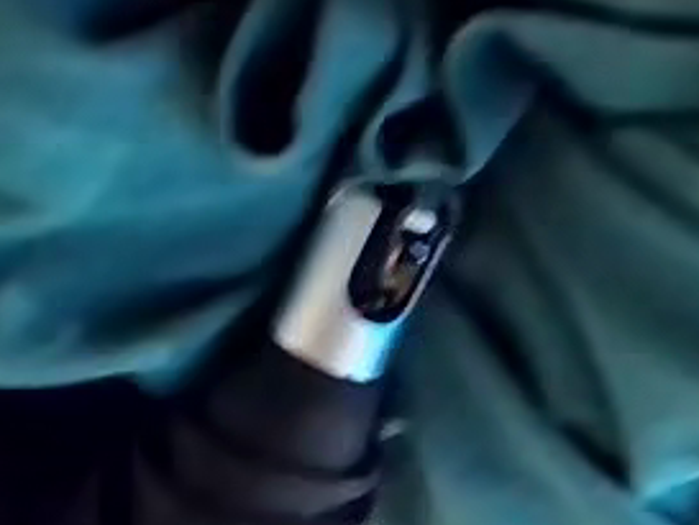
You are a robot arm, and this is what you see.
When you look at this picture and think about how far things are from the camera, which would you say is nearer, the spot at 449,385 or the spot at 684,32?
spot at 684,32
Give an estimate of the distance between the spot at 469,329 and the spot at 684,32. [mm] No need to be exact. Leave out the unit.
58
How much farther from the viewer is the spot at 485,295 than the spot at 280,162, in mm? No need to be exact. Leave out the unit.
35
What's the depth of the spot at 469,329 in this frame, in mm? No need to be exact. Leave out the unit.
120
